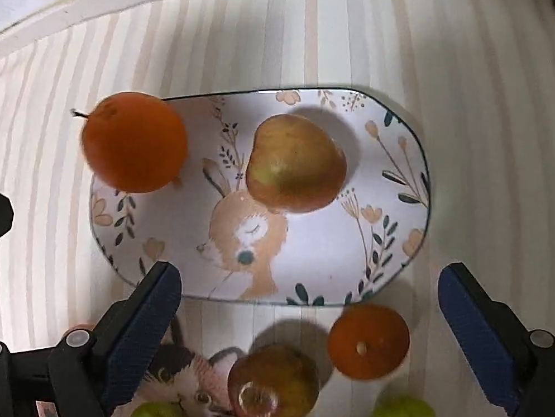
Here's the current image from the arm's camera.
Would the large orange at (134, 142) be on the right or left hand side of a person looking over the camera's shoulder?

Left

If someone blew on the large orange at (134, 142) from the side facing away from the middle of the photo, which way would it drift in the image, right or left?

Right

